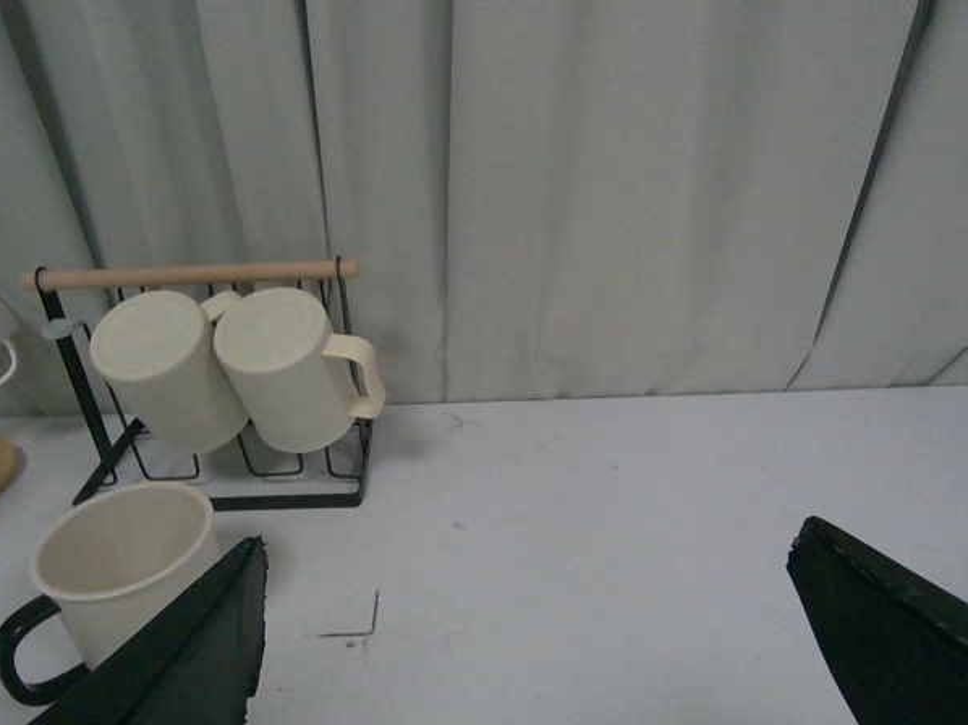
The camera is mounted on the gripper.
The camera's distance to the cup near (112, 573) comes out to 0.395m.
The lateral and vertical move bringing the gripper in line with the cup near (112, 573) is 0.217m left and 0.223m down.
